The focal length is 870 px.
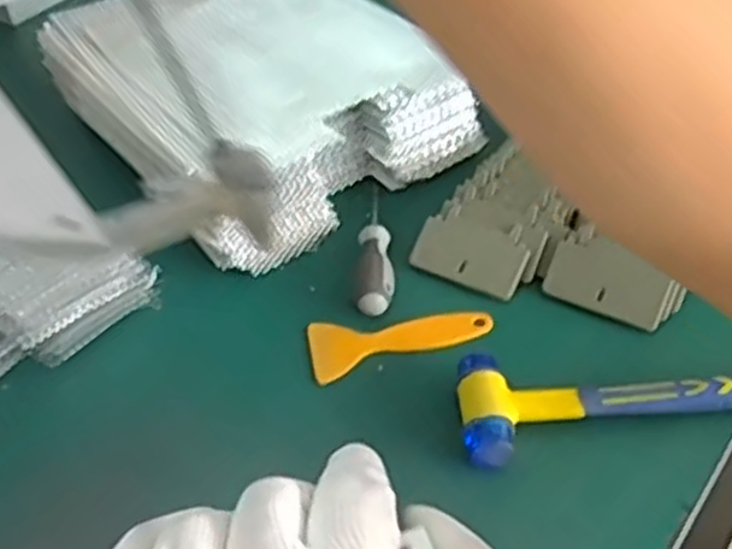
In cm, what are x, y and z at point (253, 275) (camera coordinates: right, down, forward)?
(-8.7, 0.0, 67.0)

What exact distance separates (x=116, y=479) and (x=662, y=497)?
337mm

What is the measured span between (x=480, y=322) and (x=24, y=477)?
0.32 metres

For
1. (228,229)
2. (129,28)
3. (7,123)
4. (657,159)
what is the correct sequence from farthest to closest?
1. (129,28)
2. (228,229)
3. (7,123)
4. (657,159)

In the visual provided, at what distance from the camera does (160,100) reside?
743mm

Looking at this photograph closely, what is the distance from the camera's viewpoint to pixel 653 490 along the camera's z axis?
51.7 centimetres

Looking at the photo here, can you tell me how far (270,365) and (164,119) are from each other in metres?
0.24

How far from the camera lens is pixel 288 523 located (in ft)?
0.66

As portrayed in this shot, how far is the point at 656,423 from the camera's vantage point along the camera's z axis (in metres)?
0.52

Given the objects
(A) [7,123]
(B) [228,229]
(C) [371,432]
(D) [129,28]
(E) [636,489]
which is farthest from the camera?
(D) [129,28]

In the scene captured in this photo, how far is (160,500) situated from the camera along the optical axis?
21.39 inches

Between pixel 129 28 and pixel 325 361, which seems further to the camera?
pixel 129 28

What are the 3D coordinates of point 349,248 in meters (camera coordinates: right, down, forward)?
(-0.013, -0.020, 0.680)

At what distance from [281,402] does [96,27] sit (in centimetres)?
45.2

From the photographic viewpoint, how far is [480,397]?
0.54 m

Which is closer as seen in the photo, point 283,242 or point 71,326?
point 71,326

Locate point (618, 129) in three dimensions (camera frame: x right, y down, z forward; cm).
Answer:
(6.0, -3.5, 20.6)

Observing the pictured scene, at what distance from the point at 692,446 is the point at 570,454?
0.242 feet

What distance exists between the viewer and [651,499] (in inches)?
20.37

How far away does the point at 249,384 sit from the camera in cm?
59.5

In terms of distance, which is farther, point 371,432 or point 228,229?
point 228,229

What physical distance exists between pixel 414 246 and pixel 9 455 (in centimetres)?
31.6

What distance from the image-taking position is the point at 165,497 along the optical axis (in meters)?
0.54
